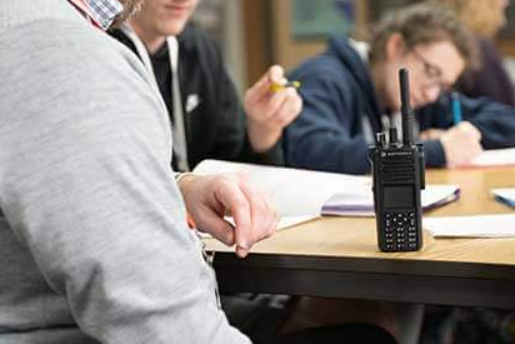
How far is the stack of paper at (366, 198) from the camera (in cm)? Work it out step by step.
Endpoints: (322, 206), (459, 195)
Physical size ~ 23.0 cm
Size in pixels = sqrt((459 - 322)**2 + (206 - 195)**2) = 137 px
Focal length ~ 990 px
Depth = focal length * physical size / size in pixels = 990 * 23.0 / 137 = 166.2 cm
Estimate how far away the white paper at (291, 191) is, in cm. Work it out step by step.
Endpoints: (192, 171), (359, 189)
Physical size ~ 29.2 cm
Size in pixels = sqrt((359 - 192)**2 + (189 - 171)**2) = 168 px
Depth = focal length * physical size / size in pixels = 990 * 29.2 / 168 = 172.1 cm
